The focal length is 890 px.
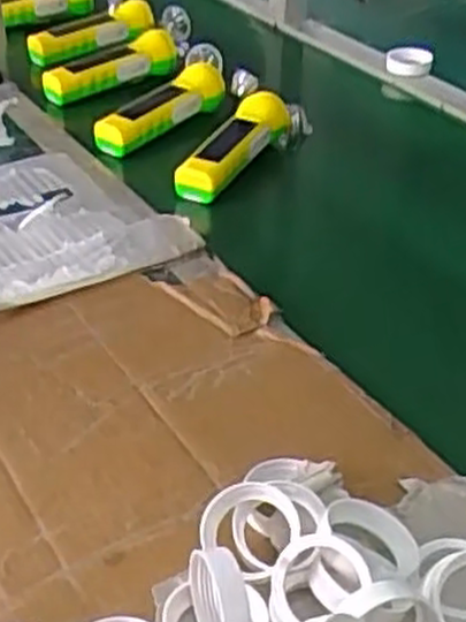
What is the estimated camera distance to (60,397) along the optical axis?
22.57 inches

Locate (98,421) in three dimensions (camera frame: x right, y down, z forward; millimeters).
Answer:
(-87, 71, 565)

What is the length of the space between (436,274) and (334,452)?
14.52 inches

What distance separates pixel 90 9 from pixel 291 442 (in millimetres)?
521

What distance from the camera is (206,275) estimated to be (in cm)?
68.9

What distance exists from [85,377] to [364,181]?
0.422 metres

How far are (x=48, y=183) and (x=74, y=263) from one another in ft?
0.383

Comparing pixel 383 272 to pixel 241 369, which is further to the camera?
pixel 383 272

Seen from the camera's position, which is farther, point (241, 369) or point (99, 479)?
point (241, 369)

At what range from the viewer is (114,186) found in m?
0.766

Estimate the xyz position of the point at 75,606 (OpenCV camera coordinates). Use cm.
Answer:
(-8.3, 15.6, 45.5)

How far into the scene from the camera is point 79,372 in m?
0.593

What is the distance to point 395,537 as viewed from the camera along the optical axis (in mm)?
472

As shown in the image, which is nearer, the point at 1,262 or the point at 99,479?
the point at 99,479

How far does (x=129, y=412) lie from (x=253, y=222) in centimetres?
31.0

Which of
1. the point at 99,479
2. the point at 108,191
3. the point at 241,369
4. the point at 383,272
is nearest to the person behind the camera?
the point at 99,479

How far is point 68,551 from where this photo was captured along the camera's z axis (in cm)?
48.3

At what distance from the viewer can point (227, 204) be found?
804 mm

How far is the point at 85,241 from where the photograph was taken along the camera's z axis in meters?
0.689

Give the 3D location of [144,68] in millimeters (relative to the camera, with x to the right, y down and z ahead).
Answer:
(-83, -223, 847)

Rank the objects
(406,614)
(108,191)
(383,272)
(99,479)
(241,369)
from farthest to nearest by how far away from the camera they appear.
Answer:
(383,272) > (108,191) > (241,369) > (99,479) > (406,614)

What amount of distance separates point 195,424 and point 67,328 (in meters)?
0.125

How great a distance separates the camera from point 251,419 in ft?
1.874
